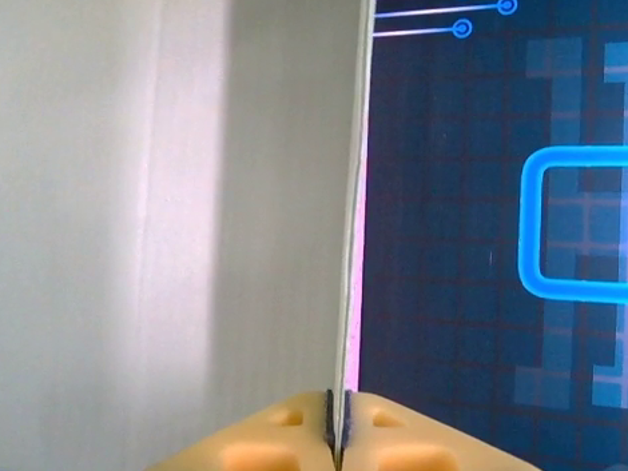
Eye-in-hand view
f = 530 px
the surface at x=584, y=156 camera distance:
43.8 cm
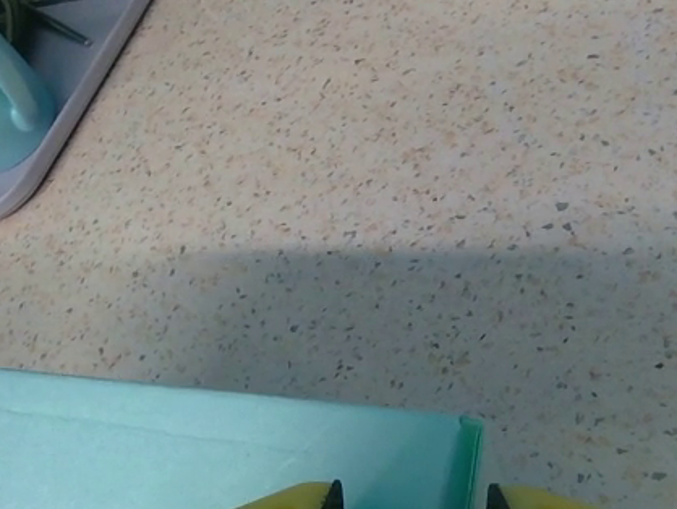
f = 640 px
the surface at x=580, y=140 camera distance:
22.8 cm
